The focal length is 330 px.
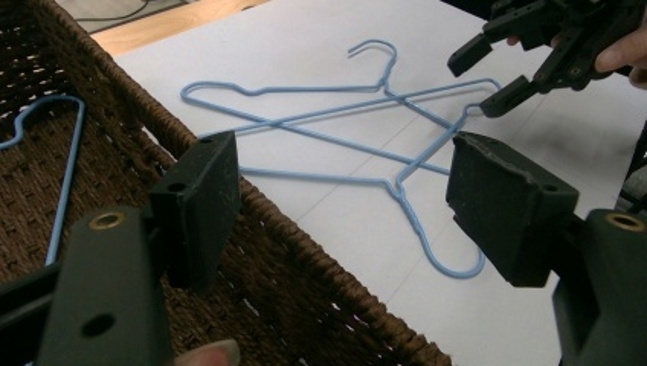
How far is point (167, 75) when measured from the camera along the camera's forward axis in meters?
0.362

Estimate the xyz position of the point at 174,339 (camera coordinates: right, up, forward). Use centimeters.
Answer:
(-9.1, -9.5, 20.1)

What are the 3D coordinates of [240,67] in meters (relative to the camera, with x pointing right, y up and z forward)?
(-0.097, 0.134, 0.384)

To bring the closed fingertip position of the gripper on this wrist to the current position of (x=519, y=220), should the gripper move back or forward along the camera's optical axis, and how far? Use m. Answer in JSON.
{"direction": "back", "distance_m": 0.027}

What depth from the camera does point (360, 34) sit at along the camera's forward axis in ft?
1.511

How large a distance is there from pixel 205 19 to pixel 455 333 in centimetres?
50.5

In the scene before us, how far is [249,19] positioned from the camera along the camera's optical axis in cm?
45.5

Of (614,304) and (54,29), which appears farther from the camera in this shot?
(54,29)

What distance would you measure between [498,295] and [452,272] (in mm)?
36

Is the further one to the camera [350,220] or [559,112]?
[559,112]

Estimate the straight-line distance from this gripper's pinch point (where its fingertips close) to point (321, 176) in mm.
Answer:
189

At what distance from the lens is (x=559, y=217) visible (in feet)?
0.249

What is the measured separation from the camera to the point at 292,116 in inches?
13.39

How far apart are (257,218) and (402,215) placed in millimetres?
168

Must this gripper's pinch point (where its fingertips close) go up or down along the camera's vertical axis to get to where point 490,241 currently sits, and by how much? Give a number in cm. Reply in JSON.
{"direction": "down", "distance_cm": 2.1}

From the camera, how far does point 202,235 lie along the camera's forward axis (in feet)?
0.265

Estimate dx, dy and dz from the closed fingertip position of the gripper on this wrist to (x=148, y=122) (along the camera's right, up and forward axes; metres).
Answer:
(-0.101, 0.029, 0.074)

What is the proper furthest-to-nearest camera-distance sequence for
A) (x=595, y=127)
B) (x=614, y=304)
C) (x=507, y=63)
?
(x=507, y=63), (x=595, y=127), (x=614, y=304)

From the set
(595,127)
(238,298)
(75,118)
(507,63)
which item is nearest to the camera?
(238,298)

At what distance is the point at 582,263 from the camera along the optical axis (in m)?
0.069

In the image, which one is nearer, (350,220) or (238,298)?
(238,298)

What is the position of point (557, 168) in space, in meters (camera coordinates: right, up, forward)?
(0.239, 0.015, 0.336)

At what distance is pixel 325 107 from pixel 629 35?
9.91 inches

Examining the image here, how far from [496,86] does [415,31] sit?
147 millimetres

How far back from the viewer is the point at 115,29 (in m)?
0.442

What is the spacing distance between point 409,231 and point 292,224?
16.5cm

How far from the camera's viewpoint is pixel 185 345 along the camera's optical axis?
0.657ft
